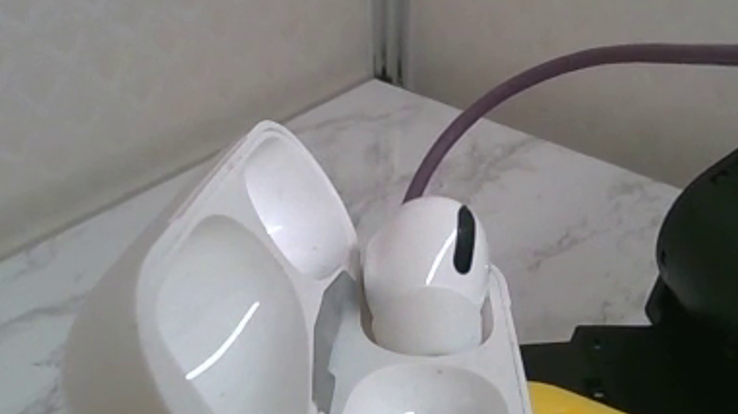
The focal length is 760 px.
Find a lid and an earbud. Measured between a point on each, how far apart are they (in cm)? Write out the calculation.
Lid: at (188, 393), depth ≈ 5.0 cm
Earbud: at (425, 262), depth ≈ 8.3 cm
Difference in the image plane ≈ 1.7 cm
Depth difference = 8.3 − 5.0 = 3.3 cm
Total distance = √(difference in the image plane² + depth difference²) = √(1.7² + 3.3²) = 3.7 cm
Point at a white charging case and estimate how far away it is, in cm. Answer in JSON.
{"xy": [231, 389], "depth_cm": 5.7}
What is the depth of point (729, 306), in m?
0.184
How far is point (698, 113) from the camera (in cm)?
76.9
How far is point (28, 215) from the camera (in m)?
0.663
